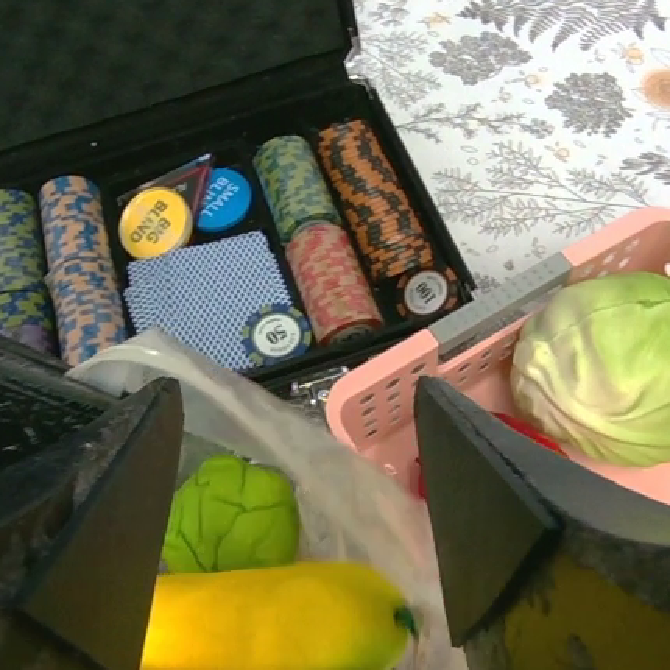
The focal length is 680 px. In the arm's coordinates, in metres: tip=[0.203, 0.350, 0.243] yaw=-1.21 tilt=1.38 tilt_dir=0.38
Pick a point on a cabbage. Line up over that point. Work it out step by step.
Cabbage: at (620, 376)
Going straight down, the gripper lands at: (353, 563)
Offset right in the image ≈ 0.124 m
Offset up in the image ≈ 0.060 m
Image right, in the arm's axes = (cos(yaw), sin(yaw)) = (cos(-1.21), sin(-1.21)) = (0.353, -0.936)
Image up, in the arm's axes = (-sin(yaw), cos(yaw)) = (0.936, 0.353)
Move = offset right × image right + offset up × image up = 0.124 × (0.353, -0.936) + 0.060 × (0.936, 0.353) = (0.100, -0.095) m
Goal = tip + move = (0.203, 0.350) + (0.100, -0.095) = (0.303, 0.255) m
Distance to move = √(0.100² + (-0.095)²) = 0.138 m
Lined up already (within 0.02 m)? 0.138 ≥ 0.02, so no
